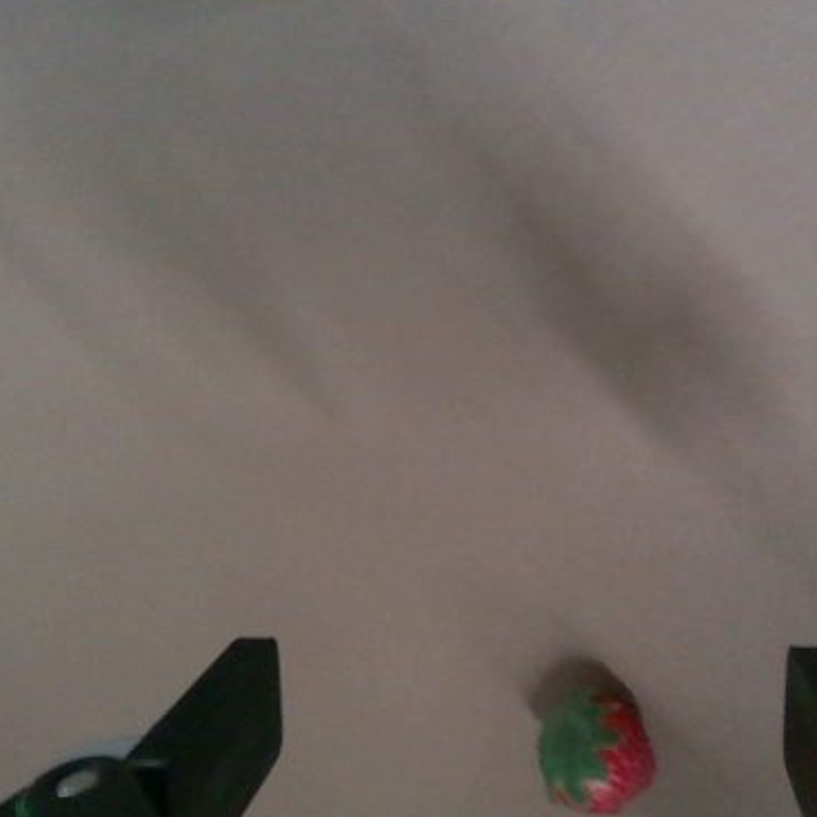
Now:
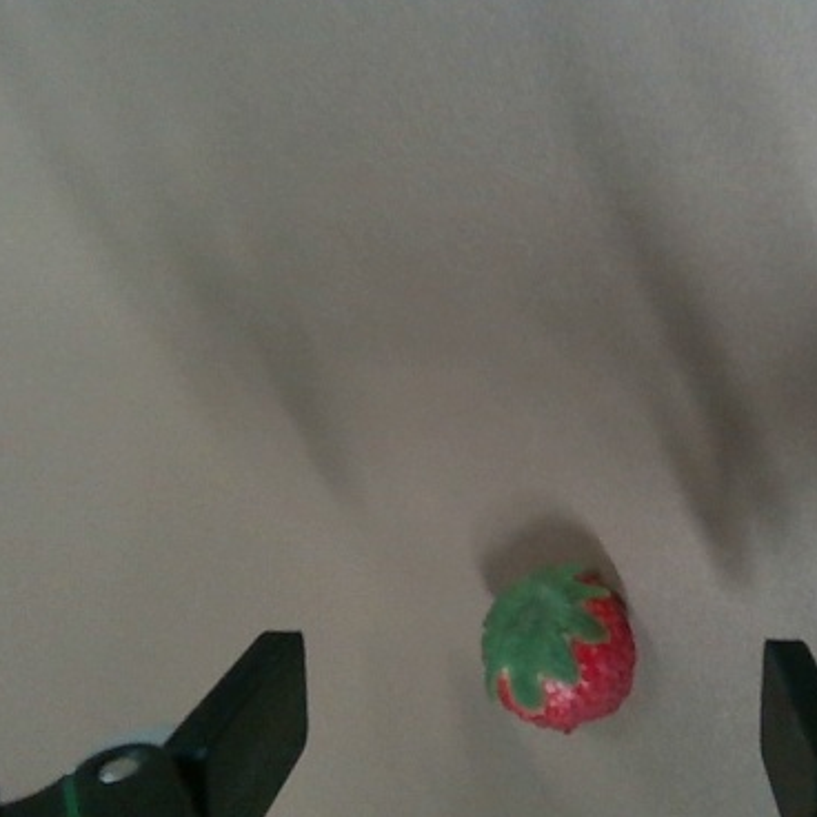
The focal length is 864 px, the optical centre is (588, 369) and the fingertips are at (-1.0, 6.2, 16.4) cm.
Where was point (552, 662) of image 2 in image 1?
[588, 769]
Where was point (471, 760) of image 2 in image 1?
out of view
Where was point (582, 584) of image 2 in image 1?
[597, 705]
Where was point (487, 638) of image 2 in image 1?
[542, 759]
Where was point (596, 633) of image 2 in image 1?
[614, 739]
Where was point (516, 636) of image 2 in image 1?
[561, 756]
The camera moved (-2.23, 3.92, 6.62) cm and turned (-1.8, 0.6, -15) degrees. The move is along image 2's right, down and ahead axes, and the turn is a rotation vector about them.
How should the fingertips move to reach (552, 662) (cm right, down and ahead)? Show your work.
Match in image 1: (588, 769)
Lens distortion: small
With the camera's turn undone = (588, 769) rotated by (1.8, -0.6, 15) degrees = (480, 723)
Disparity in x = 480 - 552 = -72 px
Pixels from centre = 480 - 588 = -108 px
Depth = (focal length * move right - pixels from centre * move ahead) / disparity = (864 * (-2.23) - (-108) * 6.62) / (-72) = (-1926.72 - (-714.96)) / (-72) = -1211.76 / (-72) = 16.8 cm
Right of the camera = (x - centre x) * depth / focal length = (552 - 588) * 16.8 / 864 = -0.7 cm
Down from the camera = (y - centre y) * depth / focal length = (662 - 369) * 16.8 / 864 = 5.7 cm
From the fingertips = (right, down, depth) - fingertips = (-0.7, 5.7, 16.8) - (-1.0, 6.2, 16.4) = (0.3, -0.5, 0.4) cm
If I closed now, would that point be between the fingertips? maybe
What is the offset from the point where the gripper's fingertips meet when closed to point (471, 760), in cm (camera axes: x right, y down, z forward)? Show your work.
Match in image 1: out of view, so can't triangulate
Estimated depth ~ 20.6 cm
Right of the camera = (x - centre x) * depth / focal length = (471 - 588) * 20.6 / 864 = -2.8 cm
Down from the camera = (y - centre y) * depth / focal length = (760 - 369) * 20.6 / 864 = 9.3 cm
From the fingertips = (right, down, depth) - fingertips = (-2.8, 9.3, 20.6) - (-1.0, 6.2, 16.4) = (-1.8, 3.1, 4.2) cm
If I closed now, would that point be between the fingertips? no
